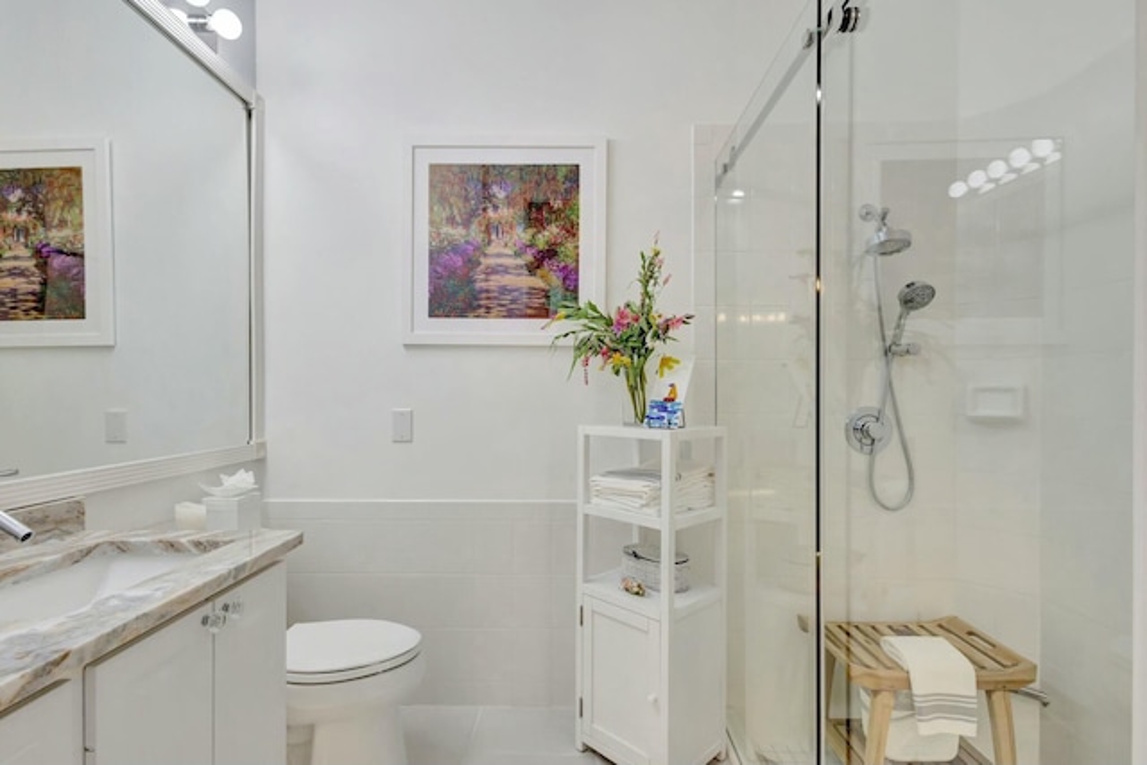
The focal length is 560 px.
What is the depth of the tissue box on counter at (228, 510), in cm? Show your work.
Edge pixels: (205, 510), (261, 510)
Actual size ≈ 14.2 cm
Apparent size = 261 - 205 = 56 px
Depth = focal length × actual size / apparent size = 560 × 14.2 / 56 = 142.0 cm
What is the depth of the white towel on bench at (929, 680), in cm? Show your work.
Edge pixels: (918, 635), (963, 736)
Actual size ≈ 18.6 cm
Apparent size = √((963 - 918)² + (736 - 635)²) = 111 px
Depth = focal length × actual size / apparent size = 560 × 18.6 / 111 = 93.8 cm
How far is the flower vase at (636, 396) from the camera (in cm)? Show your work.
Edge pixels: (634, 363), (642, 424)
Actual size ≈ 19.5 cm
Apparent size = √((642 - 634)² + (424 - 363)²) = 62 px
Depth = focal length × actual size / apparent size = 560 × 19.5 / 62 = 176.1 cm
